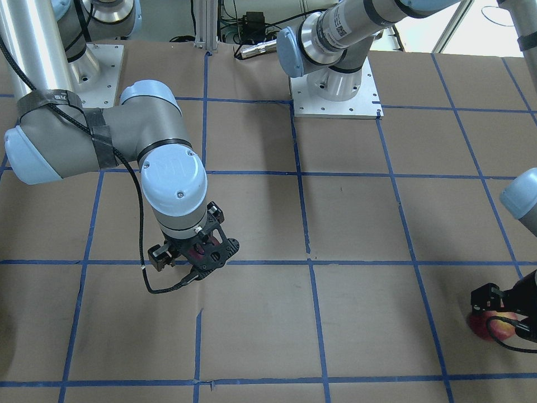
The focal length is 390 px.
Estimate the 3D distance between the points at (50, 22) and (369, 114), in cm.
84.3
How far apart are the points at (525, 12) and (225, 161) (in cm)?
63.8
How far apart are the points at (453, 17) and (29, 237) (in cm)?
196.1
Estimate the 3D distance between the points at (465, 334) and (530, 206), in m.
0.352
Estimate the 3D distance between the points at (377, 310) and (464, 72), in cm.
85.0
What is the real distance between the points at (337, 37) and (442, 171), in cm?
46.3
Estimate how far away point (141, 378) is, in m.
0.735
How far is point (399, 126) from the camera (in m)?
1.084
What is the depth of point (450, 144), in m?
1.050
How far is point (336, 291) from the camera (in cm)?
83.3
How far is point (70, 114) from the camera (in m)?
0.489
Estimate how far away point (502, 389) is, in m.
0.750
